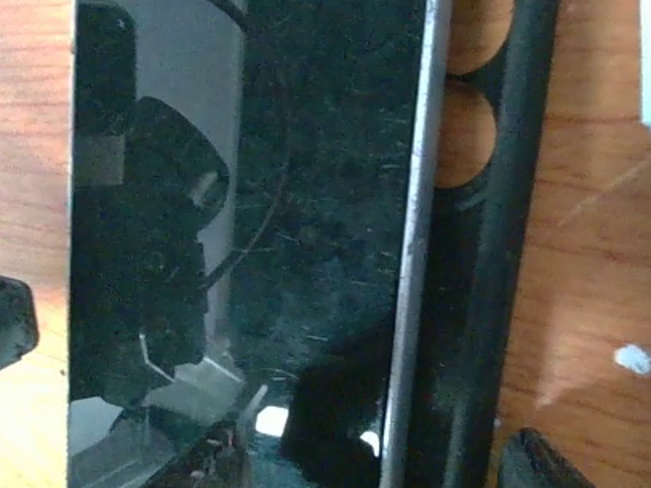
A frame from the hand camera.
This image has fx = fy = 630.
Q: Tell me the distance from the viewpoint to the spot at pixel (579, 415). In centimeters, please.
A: 8.9 centimeters
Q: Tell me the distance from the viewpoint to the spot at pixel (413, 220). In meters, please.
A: 0.085 meters
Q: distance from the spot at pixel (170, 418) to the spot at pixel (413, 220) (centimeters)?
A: 6.2 centimeters
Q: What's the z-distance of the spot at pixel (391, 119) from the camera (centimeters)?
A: 8.6 centimeters
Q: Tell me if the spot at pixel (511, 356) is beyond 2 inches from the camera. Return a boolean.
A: true
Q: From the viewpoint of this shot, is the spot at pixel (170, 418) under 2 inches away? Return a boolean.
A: false
